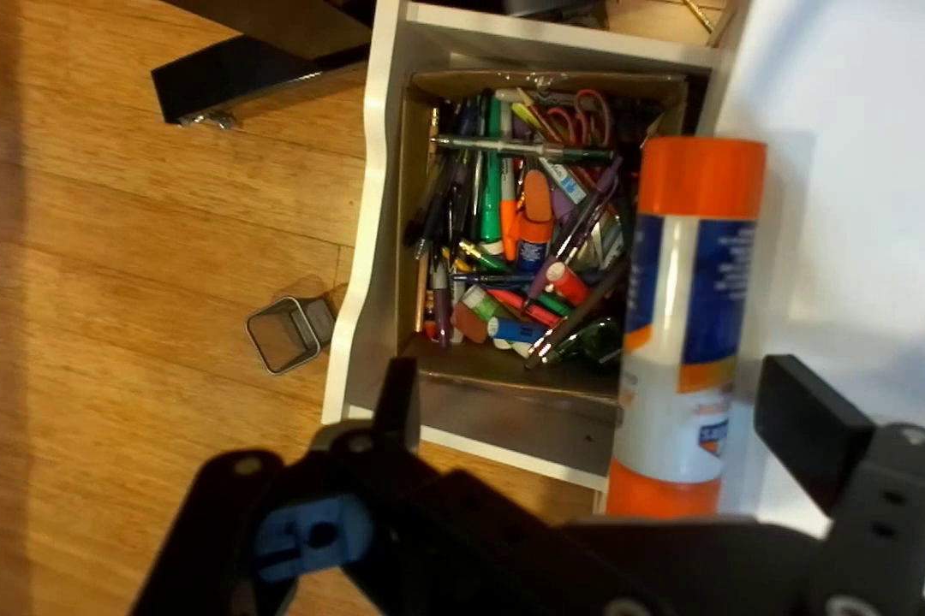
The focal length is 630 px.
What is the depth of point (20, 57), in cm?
109.0
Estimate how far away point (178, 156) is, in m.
1.057
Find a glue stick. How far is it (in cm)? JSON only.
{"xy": [688, 330], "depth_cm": 17.4}
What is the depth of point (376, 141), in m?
0.476
